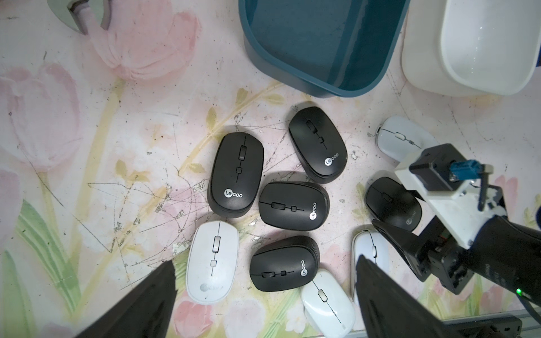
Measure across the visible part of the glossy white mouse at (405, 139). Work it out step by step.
Actual span ≈ 5.6 cm
Edge pixels: (393, 158), (416, 124)
Span in pixels = √((416 − 393)² + (158 − 124)²) = 41 px
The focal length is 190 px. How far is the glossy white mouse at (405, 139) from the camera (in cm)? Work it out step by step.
Distance from the camera = focal length × actual span ÷ span in pixels = 190 × 5.6 ÷ 41 = 26.0 cm
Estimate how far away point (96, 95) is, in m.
0.20
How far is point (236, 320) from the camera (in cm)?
26.5
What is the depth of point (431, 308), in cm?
34.3
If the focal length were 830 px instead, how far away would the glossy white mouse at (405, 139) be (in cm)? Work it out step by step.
Distance from the camera = focal length × actual span ÷ span in pixels = 830 × 5.6 ÷ 41 = 113.4 cm
